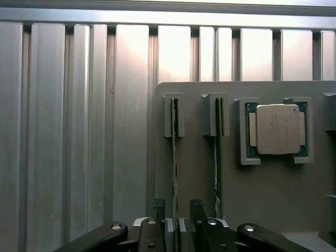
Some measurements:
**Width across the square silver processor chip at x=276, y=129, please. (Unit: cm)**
3.8

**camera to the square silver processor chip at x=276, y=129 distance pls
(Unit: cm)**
17.6

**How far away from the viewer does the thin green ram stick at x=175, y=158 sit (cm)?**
17.4

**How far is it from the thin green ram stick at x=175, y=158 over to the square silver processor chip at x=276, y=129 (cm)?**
9.0

